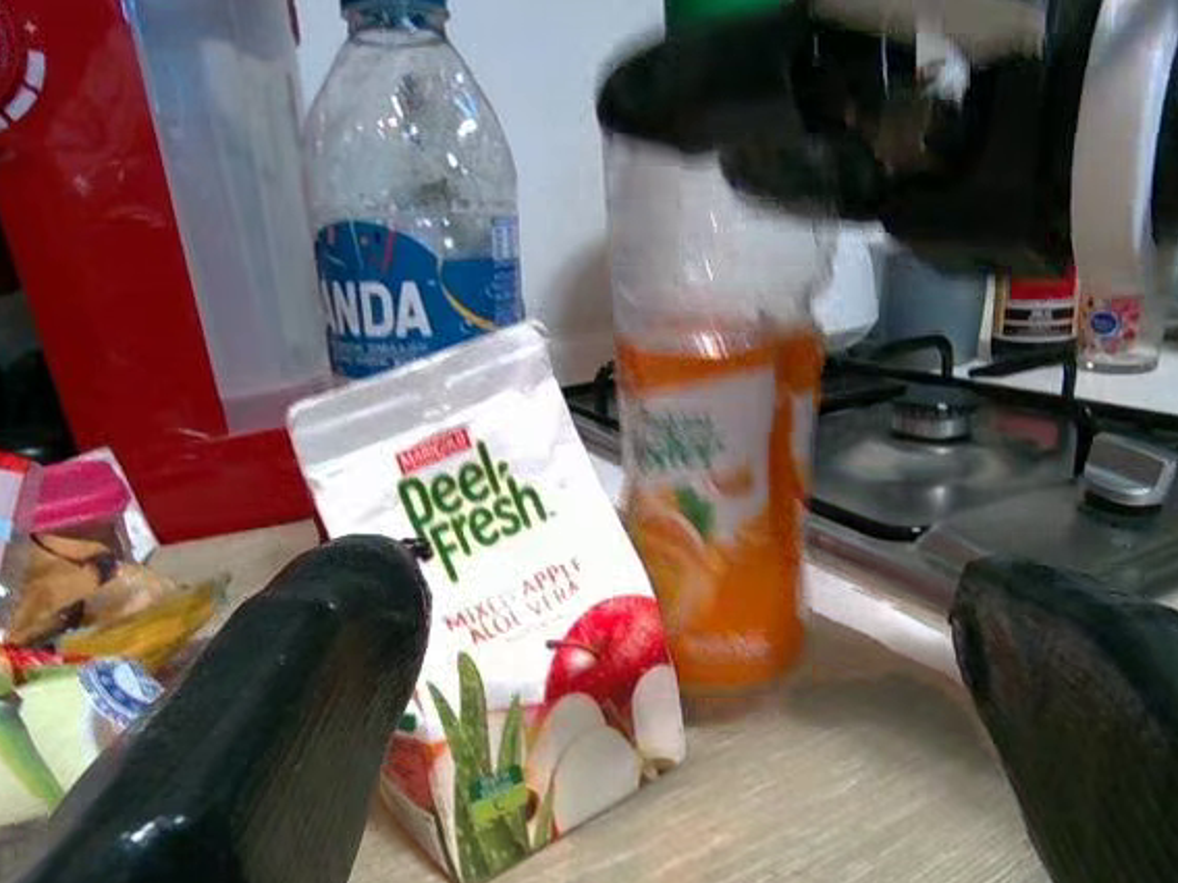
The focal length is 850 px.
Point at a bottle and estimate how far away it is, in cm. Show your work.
Position in the image: (408, 156)
Opposite edges: (307, 194), (513, 168)
Size in pixels = √((513 - 307)² + (194 - 168)²) = 208 px
True size ≈ 5.9 cm
Depth = focal length × true size / size in pixels = 850 × 5.9 / 208 = 24.1 cm
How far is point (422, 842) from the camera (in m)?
0.187
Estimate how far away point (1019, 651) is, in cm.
8.5
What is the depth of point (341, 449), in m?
0.179
